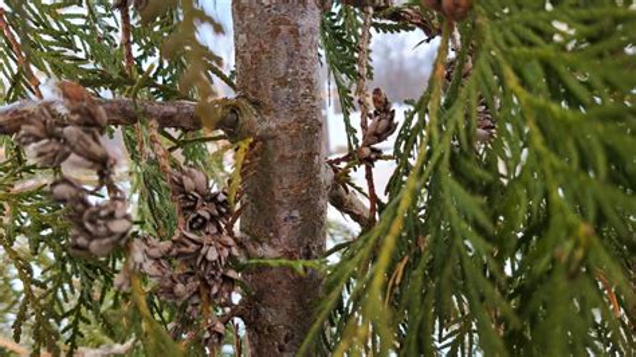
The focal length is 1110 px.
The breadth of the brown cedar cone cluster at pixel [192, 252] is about 2.1 cm.
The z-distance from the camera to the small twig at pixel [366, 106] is 26.6 cm.
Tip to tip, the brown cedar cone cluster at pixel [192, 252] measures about 3.5 cm.
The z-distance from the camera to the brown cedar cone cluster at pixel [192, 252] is 22.2 cm.
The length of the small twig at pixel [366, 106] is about 5.2 cm.
